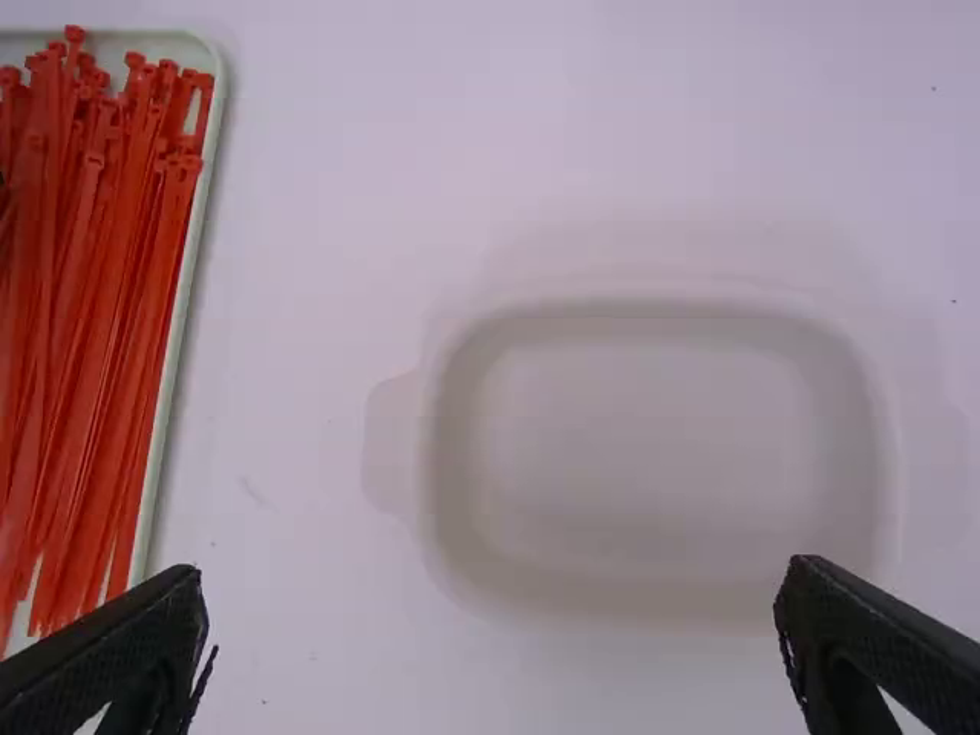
Query: Looking at the image, how far left or right of the fingertips is the empty dish at pixel [650, 444]? Use a full sentence.
Result: Taken left-right from the claw, the empty dish at pixel [650, 444] is located 7.3cm right.
